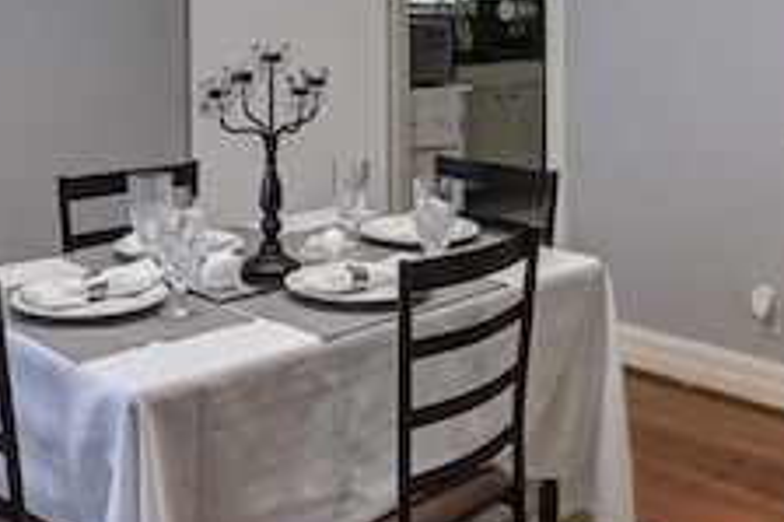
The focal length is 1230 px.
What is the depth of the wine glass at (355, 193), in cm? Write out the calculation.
Edges: (353, 156), (352, 242)
Physical size ~ 19.5 cm
Apparent size = sqrt((353 - 352)**2 + (242 - 156)**2) = 86 px
Distance from the camera = focal length * physical size / apparent size = 1230 * 19.5 / 86 = 278.9 cm
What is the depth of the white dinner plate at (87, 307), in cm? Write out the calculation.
Edges: (9, 308), (164, 303)
Physical size ~ 28.5 cm
Apparent size = sqrt((164 - 9)**2 + (308 - 303)**2) = 155 px
Distance from the camera = focal length * physical size / apparent size = 1230 * 28.5 / 155 = 226.2 cm
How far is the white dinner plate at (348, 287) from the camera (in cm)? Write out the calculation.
Edges: (283, 286), (398, 279)
Physical size ~ 22.0 cm
Apparent size = sqrt((398 - 283)**2 + (286 - 279)**2) = 115 px
Distance from the camera = focal length * physical size / apparent size = 1230 * 22.0 / 115 = 235.3 cm
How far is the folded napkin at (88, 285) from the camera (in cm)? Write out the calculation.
Edges: (15, 302), (161, 274)
Physical size ~ 28.6 cm
Apparent size = sqrt((161 - 15)**2 + (302 - 274)**2) = 149 px
Distance from the camera = focal length * physical size / apparent size = 1230 * 28.6 / 149 = 236.1 cm
